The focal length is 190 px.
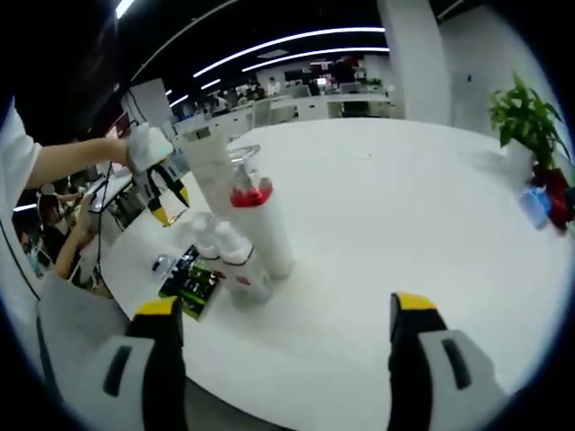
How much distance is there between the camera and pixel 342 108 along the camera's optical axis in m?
2.79

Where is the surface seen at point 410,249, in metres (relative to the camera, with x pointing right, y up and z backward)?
(0.177, -0.049, -0.223)

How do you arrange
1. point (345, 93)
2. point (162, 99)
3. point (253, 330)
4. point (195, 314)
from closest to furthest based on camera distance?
point (253, 330) → point (195, 314) → point (345, 93) → point (162, 99)

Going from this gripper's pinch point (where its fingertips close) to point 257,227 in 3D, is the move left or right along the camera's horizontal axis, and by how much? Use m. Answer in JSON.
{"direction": "left", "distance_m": 0.039}

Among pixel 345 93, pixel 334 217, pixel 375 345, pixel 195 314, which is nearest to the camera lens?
pixel 375 345

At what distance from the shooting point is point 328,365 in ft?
0.46

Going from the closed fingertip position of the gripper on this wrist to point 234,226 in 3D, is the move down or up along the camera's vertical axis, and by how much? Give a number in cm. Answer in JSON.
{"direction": "up", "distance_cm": 4.5}

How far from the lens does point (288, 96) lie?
3.55 m

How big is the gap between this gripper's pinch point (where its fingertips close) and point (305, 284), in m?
0.10

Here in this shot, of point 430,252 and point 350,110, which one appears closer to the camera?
point 430,252

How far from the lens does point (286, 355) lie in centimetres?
15.7

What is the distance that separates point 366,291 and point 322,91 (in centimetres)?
480.5

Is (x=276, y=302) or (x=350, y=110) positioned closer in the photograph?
(x=276, y=302)

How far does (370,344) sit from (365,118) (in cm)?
102.4

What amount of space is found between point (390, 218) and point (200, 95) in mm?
5964

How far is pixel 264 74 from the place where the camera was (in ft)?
13.87

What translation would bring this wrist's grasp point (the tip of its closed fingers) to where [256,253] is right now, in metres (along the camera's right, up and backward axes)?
(-0.042, 0.014, -0.067)

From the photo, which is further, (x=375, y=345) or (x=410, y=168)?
(x=410, y=168)

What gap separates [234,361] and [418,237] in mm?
297

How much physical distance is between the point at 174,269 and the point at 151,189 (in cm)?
15.7

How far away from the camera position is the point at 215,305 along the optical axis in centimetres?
22.2

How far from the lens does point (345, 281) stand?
0.21 metres

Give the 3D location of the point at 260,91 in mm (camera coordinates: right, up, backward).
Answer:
(-689, 3483, -4463)

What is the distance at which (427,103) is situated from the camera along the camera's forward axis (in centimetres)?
160.4

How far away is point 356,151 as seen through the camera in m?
0.52

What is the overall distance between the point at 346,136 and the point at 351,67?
3.72 metres

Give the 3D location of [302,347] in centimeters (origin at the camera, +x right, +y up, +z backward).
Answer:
(1.8, -14.0, -16.1)
